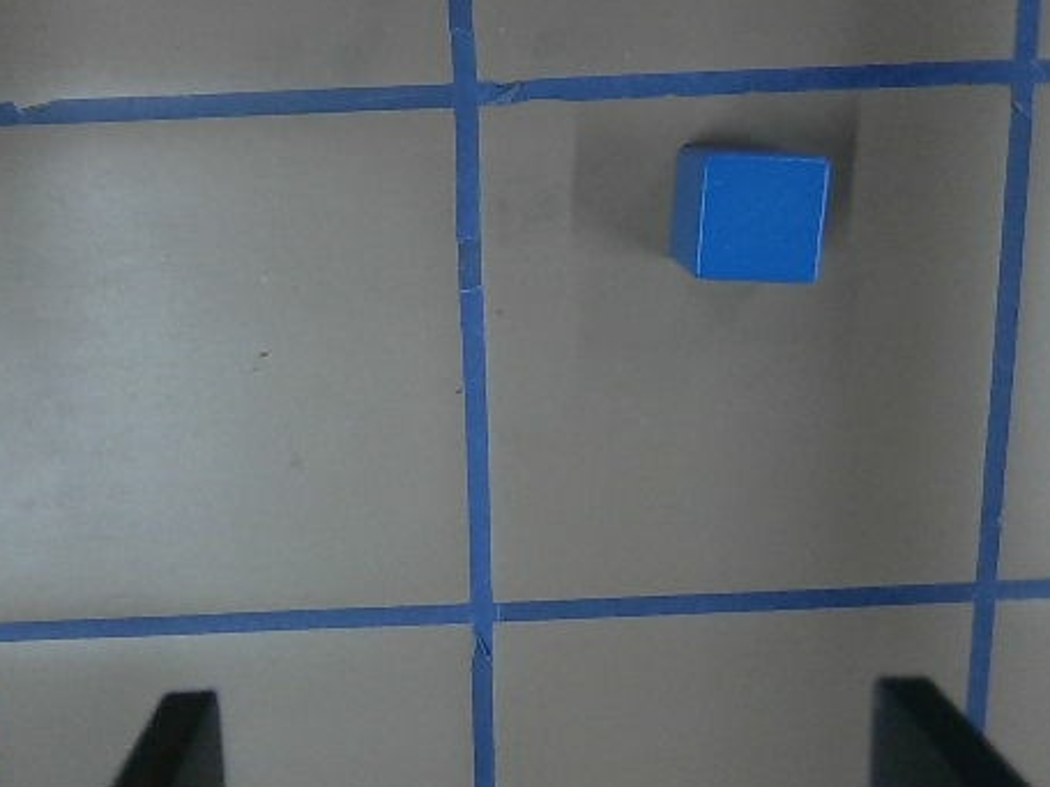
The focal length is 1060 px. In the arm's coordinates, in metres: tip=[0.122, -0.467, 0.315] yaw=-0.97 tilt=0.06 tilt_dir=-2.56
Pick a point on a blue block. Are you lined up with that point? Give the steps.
Blue block: at (749, 208)
Going straight down, the gripper lands at: (490, 344)
Gap right in the picture ≈ 0.101 m
Gap up in the picture ≈ 0.062 m
Picture right, in the arm's axes = (cos(yaw), sin(yaw)) = (cos(-0.97), sin(-0.97)) = (0.565, -0.825)
Picture up, in the arm's axes = (-sin(yaw), cos(yaw)) = (0.825, 0.565)
Move = gap right × picture right + gap up × picture up = 0.101 × (0.565, -0.825) + 0.062 × (0.825, 0.565) = (0.108, -0.048) m
Target = tip + move = (0.122, -0.467) + (0.108, -0.048) = (0.230, -0.515) m
Length of the move = √(0.108² + (-0.048)²) = 0.118 m
Lined up (within 0.02 m)? 0.118 ≥ 0.02, so no
